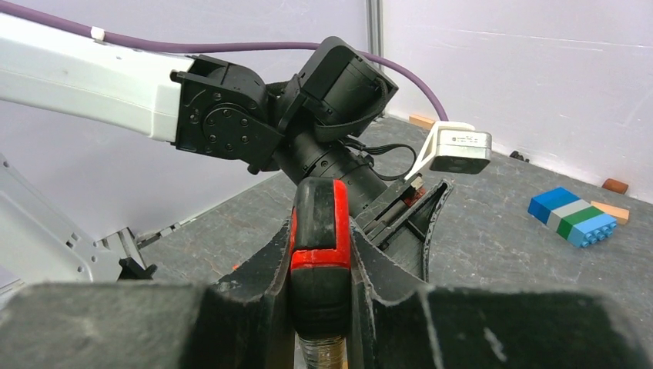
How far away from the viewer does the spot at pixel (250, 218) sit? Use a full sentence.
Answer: In camera coordinates, the spot at pixel (250, 218) has a depth of 658 mm.
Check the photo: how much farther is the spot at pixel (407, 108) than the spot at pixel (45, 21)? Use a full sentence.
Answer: The front-to-back separation from the spot at pixel (45, 21) back to the spot at pixel (407, 108) is 694 mm.
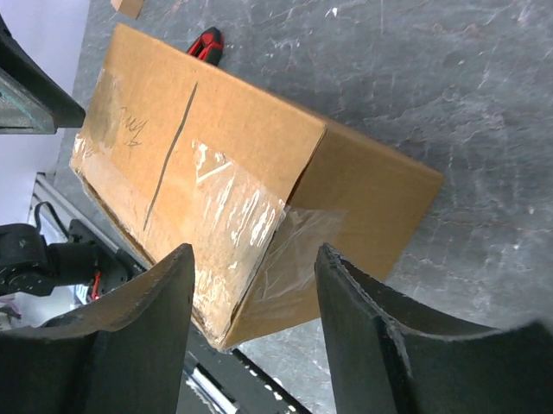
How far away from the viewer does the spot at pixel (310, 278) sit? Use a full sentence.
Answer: In camera coordinates, the spot at pixel (310, 278) has a depth of 192 mm.
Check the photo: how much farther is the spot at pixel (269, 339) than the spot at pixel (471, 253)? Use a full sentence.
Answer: The front-to-back separation from the spot at pixel (471, 253) back to the spot at pixel (269, 339) is 101 mm.
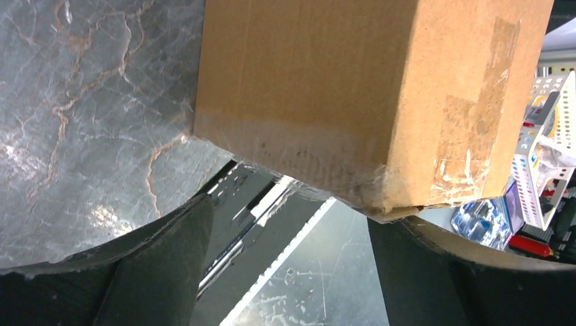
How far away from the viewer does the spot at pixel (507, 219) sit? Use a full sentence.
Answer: In camera coordinates, the spot at pixel (507, 219) has a depth of 619 mm.
